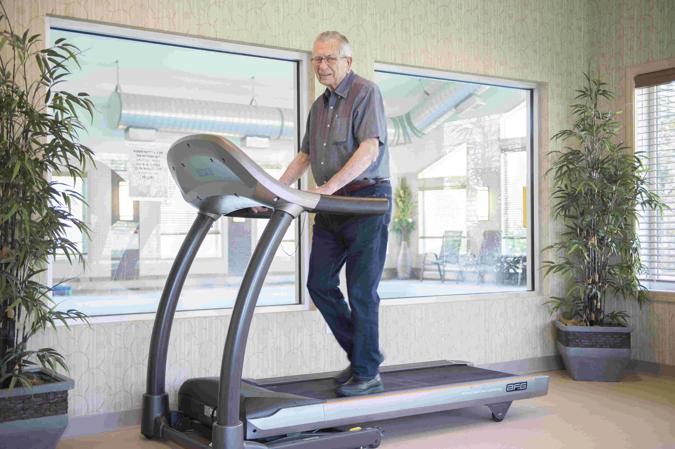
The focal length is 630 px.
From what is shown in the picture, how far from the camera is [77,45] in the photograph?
10.2 ft

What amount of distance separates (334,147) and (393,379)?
1181 mm

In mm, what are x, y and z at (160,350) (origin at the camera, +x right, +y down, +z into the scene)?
(-742, 529, 2635)

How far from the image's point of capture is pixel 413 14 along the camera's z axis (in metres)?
3.94

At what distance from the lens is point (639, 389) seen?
380 centimetres

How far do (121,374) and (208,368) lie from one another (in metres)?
0.44

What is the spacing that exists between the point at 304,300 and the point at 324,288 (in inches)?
35.3

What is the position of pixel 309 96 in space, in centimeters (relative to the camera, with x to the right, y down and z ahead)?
(-16, -74, 363)

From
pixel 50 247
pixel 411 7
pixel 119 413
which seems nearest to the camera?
pixel 50 247

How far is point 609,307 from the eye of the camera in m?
4.55

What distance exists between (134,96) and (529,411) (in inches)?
105

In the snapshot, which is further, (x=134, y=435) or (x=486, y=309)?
(x=486, y=309)

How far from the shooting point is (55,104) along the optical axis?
2.56m

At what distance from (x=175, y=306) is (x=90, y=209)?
88cm

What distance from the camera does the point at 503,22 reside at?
4293 mm

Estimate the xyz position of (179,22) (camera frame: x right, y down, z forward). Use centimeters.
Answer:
(-81, -103, 321)

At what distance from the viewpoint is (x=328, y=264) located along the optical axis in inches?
110

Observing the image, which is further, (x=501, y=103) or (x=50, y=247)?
(x=501, y=103)

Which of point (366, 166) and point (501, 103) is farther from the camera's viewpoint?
point (501, 103)

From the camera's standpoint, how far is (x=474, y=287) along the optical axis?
14.2ft

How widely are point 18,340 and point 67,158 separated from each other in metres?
0.87

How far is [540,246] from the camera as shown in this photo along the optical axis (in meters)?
4.48

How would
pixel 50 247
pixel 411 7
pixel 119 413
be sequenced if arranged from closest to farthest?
1. pixel 50 247
2. pixel 119 413
3. pixel 411 7
